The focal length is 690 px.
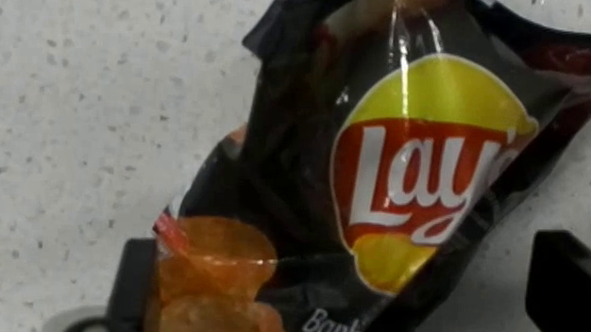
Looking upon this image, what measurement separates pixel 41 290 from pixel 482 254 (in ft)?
0.469

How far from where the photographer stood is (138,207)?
0.212 m

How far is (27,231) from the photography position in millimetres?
209

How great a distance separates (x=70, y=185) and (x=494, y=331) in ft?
0.480

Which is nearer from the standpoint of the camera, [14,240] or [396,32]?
[396,32]

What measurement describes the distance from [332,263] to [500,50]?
6.9 cm

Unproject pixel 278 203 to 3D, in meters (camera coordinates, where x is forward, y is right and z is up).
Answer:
(0.185, -0.005, -0.010)

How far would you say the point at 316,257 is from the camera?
0.192 meters

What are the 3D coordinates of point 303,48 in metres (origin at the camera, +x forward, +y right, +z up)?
(0.170, 0.002, 0.029)

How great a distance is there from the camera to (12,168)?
0.205 m

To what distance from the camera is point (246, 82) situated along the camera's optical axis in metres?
0.208

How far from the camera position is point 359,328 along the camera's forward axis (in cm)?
16.3

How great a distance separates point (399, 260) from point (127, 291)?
0.225 ft

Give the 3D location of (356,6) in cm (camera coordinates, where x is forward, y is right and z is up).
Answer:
(17.4, 1.5, 3.9)

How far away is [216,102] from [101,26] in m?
0.041

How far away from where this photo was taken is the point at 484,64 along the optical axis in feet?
0.570

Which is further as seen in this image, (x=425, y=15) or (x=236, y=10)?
(x=236, y=10)

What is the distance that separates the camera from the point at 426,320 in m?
0.226

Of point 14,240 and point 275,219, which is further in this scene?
point 14,240

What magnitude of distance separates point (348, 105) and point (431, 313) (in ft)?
0.286

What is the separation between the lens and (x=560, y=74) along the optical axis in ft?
0.624
